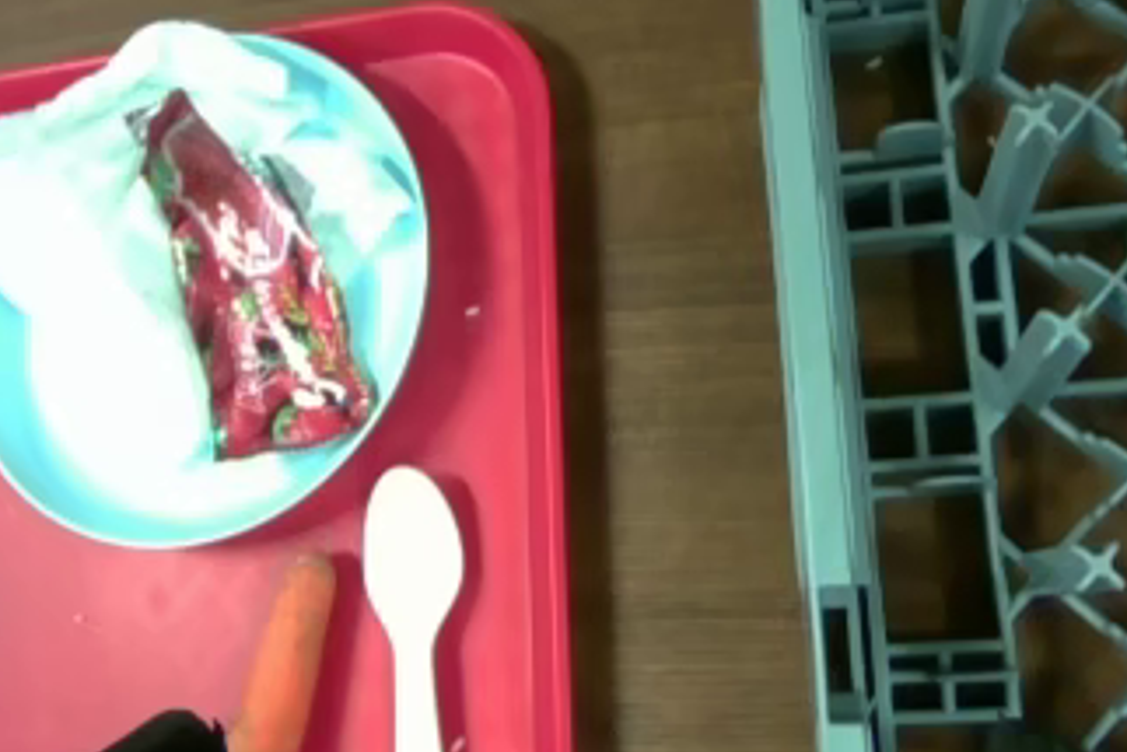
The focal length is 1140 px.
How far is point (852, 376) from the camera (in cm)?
30.5
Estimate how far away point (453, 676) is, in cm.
36.3
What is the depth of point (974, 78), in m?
0.35
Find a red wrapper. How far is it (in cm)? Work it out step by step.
Position in the image: (250, 267)
Edges: (213, 127), (303, 447)
Size in the image = √((303 - 213)² + (447 - 127)²) = 332 px
Actual size ≈ 11.4 cm
Depth = focal length × actual size / size in the image = 1140 × 11.4 / 332 = 39.1 cm
